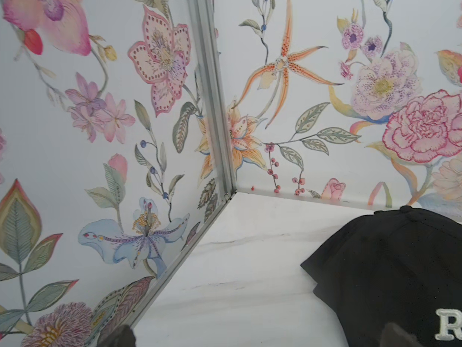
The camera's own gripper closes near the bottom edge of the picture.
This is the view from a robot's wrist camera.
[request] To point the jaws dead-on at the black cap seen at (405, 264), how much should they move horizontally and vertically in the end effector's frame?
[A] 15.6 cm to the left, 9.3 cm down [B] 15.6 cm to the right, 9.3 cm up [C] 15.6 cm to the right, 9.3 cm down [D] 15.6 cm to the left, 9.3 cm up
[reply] C
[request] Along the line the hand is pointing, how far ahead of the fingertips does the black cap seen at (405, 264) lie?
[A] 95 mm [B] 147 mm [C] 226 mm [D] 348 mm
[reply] B
